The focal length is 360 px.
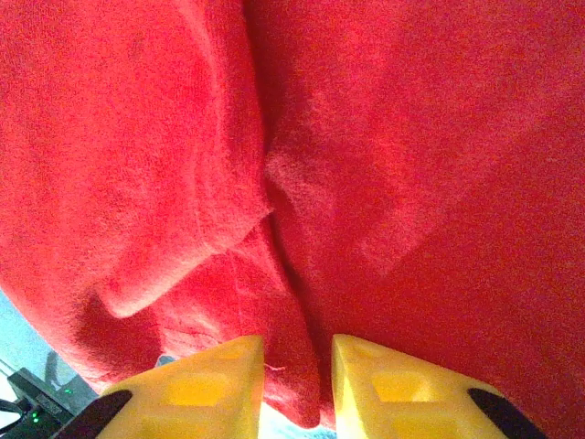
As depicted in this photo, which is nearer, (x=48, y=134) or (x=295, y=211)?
(x=295, y=211)

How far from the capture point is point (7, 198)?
0.375 feet

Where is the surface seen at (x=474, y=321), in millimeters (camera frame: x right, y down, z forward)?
(38, 22, 75)

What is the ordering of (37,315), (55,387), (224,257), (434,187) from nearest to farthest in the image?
(434,187), (224,257), (37,315), (55,387)

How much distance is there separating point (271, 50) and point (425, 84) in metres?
0.030

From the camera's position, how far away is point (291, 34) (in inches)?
2.60

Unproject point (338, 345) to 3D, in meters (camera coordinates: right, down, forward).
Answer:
(0.010, 0.030, 0.082)

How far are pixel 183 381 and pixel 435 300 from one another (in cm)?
5.5

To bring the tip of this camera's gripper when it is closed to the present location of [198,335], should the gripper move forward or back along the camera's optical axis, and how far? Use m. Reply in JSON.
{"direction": "forward", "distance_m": 0.019}

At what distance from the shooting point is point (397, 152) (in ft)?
0.219

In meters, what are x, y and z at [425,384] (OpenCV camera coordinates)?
(0.025, 0.032, 0.068)

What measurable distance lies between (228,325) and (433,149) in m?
0.073

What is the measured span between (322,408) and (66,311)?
0.292 ft

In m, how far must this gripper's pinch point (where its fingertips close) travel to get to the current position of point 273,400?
0.024

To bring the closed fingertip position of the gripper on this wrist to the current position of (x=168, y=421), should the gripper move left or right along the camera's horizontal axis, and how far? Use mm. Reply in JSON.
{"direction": "left", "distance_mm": 21}

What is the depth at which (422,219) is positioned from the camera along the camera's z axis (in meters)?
0.070

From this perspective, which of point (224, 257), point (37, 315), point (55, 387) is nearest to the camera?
point (224, 257)

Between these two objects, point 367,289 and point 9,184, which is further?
point 9,184

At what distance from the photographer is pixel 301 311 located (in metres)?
0.092

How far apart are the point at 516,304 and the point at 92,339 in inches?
5.06

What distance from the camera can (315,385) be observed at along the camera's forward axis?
0.097 m

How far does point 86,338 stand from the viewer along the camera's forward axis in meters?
0.123

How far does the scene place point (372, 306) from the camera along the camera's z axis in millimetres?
82

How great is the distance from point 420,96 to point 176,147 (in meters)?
0.056

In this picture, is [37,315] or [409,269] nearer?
[409,269]

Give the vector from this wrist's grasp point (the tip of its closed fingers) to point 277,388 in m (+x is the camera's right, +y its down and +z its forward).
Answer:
(-0.006, 0.014, 0.009)

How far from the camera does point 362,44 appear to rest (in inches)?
2.44
